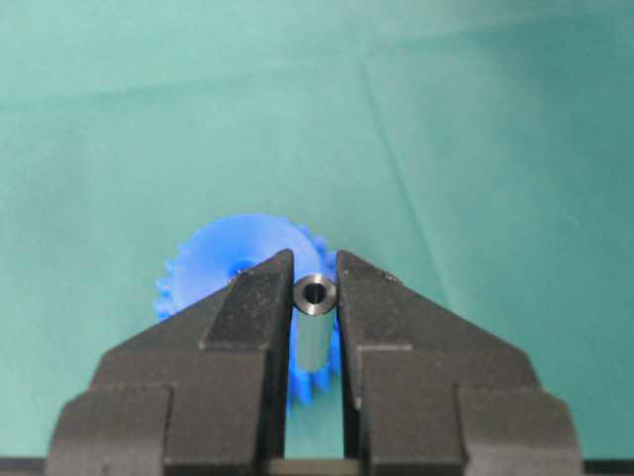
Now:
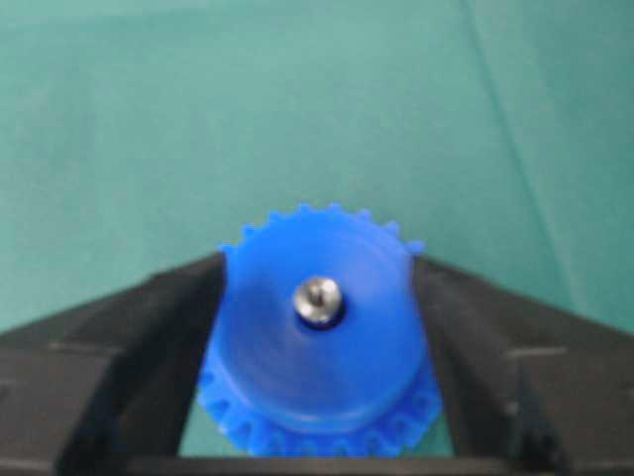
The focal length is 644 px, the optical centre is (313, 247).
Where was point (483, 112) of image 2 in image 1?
[379, 152]
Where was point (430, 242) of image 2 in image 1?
[337, 245]
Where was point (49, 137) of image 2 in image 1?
[51, 176]
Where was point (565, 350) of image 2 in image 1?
on the gripper
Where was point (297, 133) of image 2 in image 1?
[240, 170]
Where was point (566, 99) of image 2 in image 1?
[440, 142]
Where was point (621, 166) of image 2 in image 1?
[479, 188]
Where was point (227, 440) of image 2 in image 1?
hidden
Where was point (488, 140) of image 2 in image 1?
[382, 172]
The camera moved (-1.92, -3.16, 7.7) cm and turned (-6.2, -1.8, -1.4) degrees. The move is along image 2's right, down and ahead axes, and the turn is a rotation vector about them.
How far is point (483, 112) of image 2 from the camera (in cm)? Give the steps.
Match in image 1: (379, 152)
Lens distortion: small
Without the rotation = (379, 152) rotated by (6.2, 1.8, 1.4) degrees = (404, 81)
Disparity in x = 404 - 483 = -79 px
Pixels from centre = 404 - 313 = 91 px
Depth = (focal length * move right - pixels from centre * move ahead) / disparity = (644 * (-1.92) - 91 * 7.7) / (-79) = (-1236.48 - 700.7) / (-79) = -1937.18 / (-79) = 24.5 cm
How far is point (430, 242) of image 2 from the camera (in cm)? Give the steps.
Match in image 1: (337, 245)
Lens distortion: small
Without the rotation = (337, 245) rotated by (6.2, 1.8, 1.4) degrees = (358, 176)
Disparity in x = 358 - 430 = -72 px
Pixels from centre = 358 - 313 = 45 px
Depth = (focal length * move right - pixels from centre * move ahead) / disparity = (644 * (-1.92) - 45 * 7.7) / (-72) = (-1236.48 - 346.5) / (-72) = -1582.98 / (-72) = 22.0 cm
